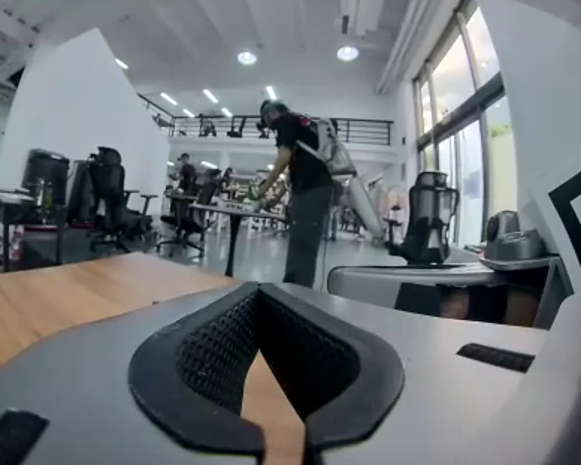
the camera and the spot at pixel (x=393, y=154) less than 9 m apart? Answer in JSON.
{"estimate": true}
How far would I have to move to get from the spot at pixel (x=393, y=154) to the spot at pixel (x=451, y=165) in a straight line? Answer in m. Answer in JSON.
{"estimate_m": 2.34}
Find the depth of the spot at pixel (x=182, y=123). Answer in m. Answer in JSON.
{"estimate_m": 5.95}
